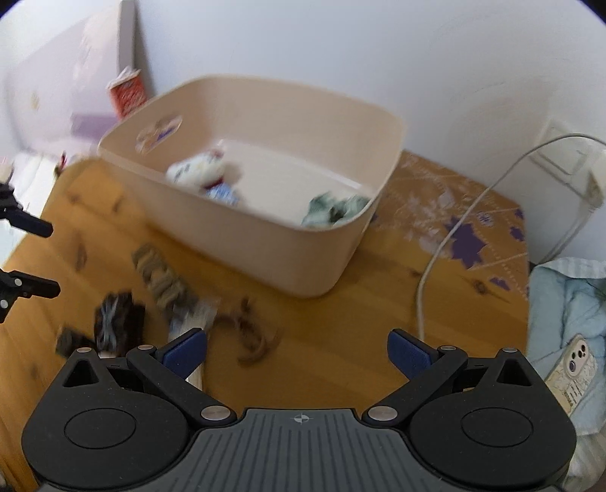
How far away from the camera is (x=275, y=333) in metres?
0.202

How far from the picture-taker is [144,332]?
0.630 ft

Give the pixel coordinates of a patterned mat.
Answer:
(458, 227)

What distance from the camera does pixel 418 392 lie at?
0.057 meters

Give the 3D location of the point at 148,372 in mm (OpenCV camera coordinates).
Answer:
(-55, 42, 62)

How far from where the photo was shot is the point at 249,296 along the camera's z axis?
220 millimetres

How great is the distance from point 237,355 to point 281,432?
159 mm

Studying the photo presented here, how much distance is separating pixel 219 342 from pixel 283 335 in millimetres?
61

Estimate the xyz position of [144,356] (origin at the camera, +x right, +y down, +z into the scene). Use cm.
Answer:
(-6.3, 4.0, 7.2)

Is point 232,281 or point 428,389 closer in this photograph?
point 428,389

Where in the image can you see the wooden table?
(333, 340)

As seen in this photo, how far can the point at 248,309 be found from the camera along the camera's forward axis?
21.3 cm

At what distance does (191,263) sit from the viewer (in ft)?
0.770

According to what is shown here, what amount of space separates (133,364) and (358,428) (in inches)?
3.19

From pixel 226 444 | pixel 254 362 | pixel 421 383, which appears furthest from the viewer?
pixel 254 362

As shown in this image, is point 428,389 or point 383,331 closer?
point 428,389

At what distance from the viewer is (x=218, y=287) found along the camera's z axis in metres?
0.223

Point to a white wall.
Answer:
[340,49]

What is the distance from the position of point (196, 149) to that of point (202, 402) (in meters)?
0.360

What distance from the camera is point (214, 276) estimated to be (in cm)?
22.8

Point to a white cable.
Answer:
(434,259)
